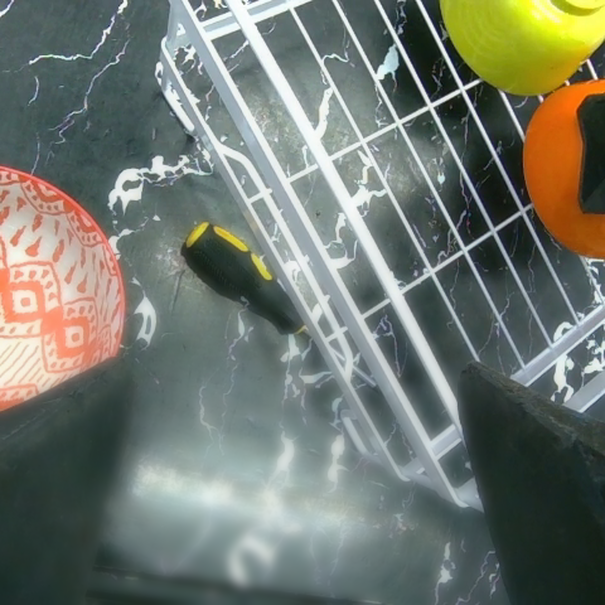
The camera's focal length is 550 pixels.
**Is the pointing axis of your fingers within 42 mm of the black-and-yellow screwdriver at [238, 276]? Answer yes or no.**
No

